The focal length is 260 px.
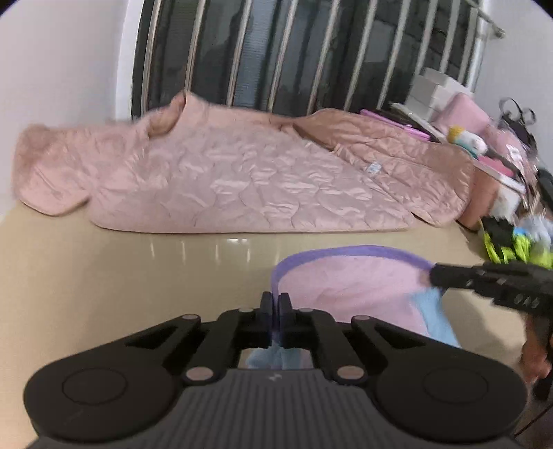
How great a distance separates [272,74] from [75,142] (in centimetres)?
59.1

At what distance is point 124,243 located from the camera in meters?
0.245

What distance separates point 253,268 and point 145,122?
1.390 ft

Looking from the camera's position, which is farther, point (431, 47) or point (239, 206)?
point (431, 47)

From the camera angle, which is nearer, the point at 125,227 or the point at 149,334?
the point at 149,334

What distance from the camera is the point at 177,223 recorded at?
0.280 metres

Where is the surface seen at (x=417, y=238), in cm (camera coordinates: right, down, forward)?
(23.2, 0.4, 37.9)

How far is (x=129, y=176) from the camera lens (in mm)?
327

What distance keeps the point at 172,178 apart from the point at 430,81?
85.2 centimetres

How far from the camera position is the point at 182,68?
0.612 metres

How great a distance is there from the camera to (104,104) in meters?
0.574

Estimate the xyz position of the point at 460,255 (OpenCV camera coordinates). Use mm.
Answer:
(319, 35, 364)

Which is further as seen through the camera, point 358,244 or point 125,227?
point 358,244

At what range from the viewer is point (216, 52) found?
609 mm

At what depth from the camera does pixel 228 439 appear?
37mm

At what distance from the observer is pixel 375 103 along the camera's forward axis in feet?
2.646

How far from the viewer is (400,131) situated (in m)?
0.601

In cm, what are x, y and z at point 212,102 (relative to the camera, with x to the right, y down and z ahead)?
(-19.7, -41.4, 70.6)

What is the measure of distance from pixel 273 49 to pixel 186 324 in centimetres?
82.9

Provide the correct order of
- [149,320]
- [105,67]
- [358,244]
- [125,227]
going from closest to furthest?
1. [149,320]
2. [125,227]
3. [358,244]
4. [105,67]

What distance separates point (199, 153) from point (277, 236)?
0.900ft

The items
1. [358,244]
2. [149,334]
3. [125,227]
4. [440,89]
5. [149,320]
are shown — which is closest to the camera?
[149,334]

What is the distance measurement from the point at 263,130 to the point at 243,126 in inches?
2.33
